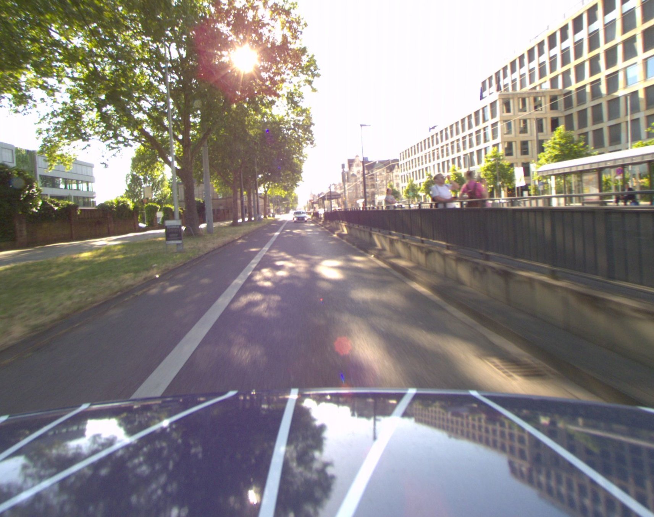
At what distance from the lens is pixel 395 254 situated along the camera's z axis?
1025 cm

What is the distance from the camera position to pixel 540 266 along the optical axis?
4.41 metres

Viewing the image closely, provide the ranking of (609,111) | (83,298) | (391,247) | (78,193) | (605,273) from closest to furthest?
(605,273), (83,298), (391,247), (609,111), (78,193)

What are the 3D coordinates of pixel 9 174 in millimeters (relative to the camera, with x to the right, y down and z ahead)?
(-16661, -4360, 16296)

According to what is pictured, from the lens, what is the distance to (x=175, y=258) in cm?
1173

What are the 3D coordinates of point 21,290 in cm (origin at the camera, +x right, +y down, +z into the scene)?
(-679, 73, 725)

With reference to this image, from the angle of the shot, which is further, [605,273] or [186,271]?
[186,271]

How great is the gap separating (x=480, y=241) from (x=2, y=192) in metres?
21.8

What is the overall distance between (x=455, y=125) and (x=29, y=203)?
77650 mm

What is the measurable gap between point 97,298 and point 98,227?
23.2m

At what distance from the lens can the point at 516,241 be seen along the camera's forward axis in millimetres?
4840

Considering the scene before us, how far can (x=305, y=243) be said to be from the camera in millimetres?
17025

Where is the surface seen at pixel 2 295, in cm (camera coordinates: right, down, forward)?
(-696, 81, 698)

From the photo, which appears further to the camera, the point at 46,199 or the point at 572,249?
the point at 46,199

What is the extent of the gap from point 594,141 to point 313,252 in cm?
6251

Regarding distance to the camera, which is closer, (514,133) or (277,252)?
(277,252)

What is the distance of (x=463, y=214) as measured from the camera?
6254 millimetres

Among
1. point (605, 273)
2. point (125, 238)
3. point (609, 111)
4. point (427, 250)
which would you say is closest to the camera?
point (605, 273)

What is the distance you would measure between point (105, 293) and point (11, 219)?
1652cm

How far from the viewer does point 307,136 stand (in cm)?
3873

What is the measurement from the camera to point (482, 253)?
564cm

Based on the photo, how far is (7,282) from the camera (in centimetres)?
831

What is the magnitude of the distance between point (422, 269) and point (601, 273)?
14.7ft
